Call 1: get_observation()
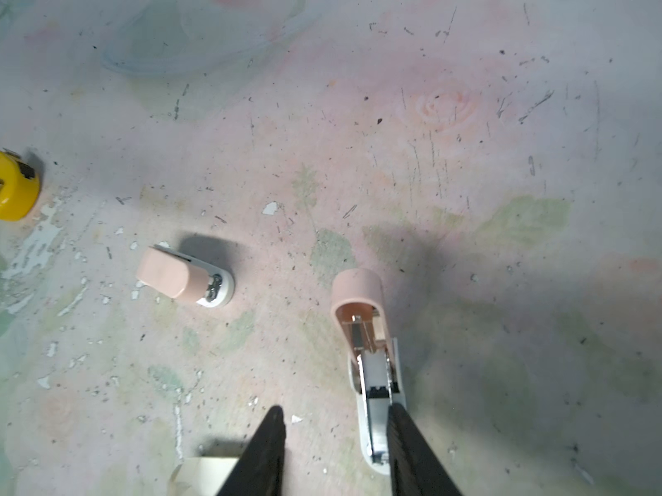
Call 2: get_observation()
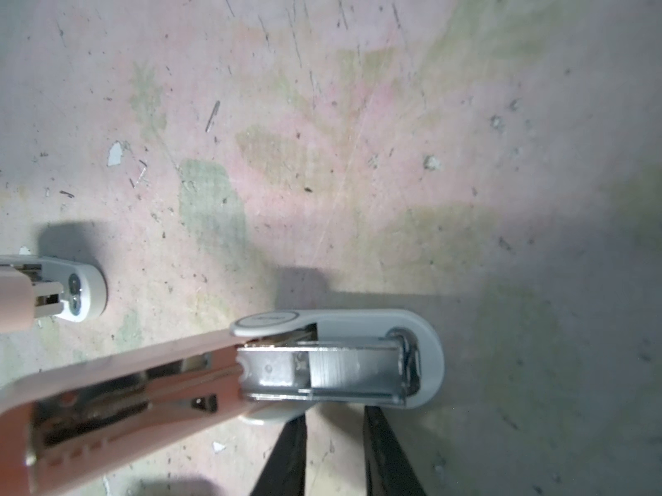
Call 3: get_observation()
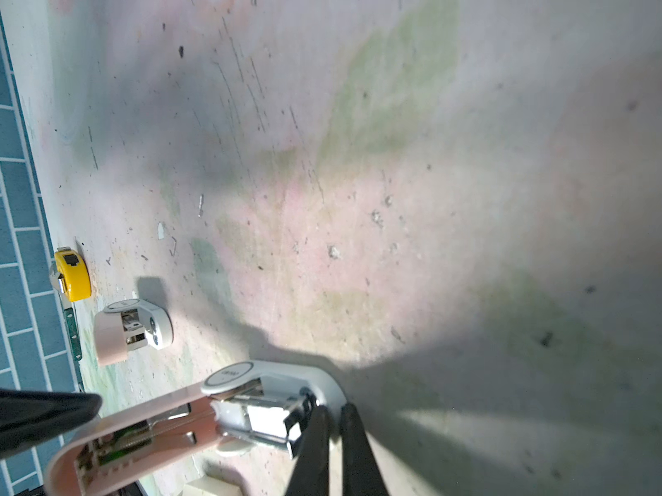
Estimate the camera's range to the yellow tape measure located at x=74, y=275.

34.7 centimeters

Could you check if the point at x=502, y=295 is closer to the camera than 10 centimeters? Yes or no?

yes

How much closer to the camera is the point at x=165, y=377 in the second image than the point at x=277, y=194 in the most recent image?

4.1 centimeters

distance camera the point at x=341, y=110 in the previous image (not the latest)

9.7 centimeters

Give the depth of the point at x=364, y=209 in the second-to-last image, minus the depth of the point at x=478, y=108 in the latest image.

3.3 centimeters

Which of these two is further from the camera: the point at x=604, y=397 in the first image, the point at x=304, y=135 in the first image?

the point at x=304, y=135 in the first image

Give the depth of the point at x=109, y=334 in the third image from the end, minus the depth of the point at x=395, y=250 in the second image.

13.3 centimeters

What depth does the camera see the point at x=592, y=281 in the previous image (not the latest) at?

7.3 centimeters

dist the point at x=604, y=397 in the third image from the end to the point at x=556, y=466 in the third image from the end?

4.1 centimeters

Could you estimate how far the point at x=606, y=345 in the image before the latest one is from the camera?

7.2 centimeters

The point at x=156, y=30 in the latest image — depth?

15.0 centimeters

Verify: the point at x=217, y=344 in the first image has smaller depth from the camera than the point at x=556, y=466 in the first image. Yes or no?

no

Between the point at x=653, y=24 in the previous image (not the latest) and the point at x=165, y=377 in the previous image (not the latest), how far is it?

14.2 centimeters

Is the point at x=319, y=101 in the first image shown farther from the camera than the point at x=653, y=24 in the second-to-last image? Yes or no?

yes

